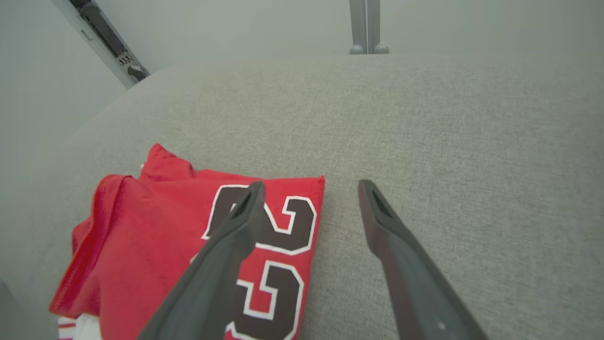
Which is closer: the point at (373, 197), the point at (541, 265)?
the point at (373, 197)

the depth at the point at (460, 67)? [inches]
approximately 10.9 in

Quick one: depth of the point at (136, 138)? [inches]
approximately 13.5 in

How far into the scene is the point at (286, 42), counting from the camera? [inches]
approximately 28.7 in

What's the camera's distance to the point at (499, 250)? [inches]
approximately 5.6 in

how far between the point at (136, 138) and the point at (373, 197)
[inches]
approximately 14.8 in

